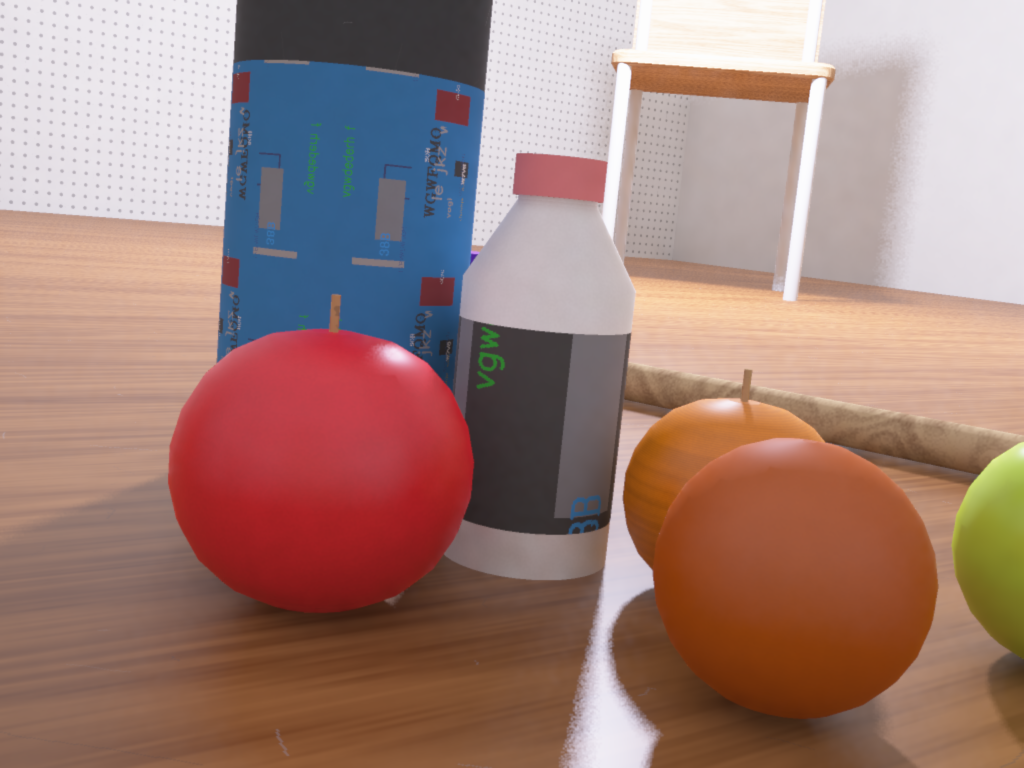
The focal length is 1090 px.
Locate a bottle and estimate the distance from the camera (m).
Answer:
[543,377], 0.337 m

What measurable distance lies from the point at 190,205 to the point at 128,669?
10.444 ft

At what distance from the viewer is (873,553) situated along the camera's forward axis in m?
0.236

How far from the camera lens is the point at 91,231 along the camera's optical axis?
2.250 meters

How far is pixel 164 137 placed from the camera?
10.433 feet

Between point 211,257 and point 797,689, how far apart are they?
1666 millimetres

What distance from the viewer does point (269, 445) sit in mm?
266

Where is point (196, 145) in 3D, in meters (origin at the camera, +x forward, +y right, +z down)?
(3.237, -0.936, -0.708)

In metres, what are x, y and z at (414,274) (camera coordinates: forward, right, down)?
(0.362, -0.032, -0.036)

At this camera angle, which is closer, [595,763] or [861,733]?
[595,763]

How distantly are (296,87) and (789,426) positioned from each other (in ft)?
0.611

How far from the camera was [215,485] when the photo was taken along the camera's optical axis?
271 mm

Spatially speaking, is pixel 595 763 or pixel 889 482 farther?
pixel 889 482

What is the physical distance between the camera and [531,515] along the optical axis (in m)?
0.343

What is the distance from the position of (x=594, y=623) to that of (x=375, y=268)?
0.133 meters

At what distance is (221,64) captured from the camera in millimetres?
3236

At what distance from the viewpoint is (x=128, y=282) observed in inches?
47.85

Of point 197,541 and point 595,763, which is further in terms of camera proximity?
point 197,541
